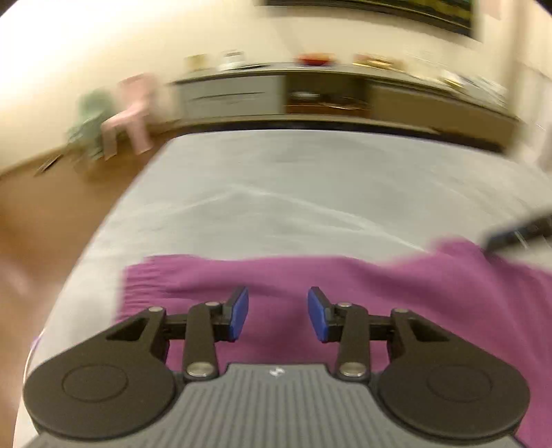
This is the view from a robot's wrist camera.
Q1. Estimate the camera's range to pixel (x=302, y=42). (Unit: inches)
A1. 52.9 in.

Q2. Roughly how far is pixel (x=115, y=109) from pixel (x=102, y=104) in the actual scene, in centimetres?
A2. Roughly 14.8 cm in a straight line.

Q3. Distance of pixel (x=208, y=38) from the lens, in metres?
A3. Looks like 1.357 m.

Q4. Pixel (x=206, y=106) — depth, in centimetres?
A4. Approximately 140.0 cm.

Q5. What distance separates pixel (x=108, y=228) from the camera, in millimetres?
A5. 303 mm.

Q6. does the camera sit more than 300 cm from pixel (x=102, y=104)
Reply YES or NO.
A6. NO

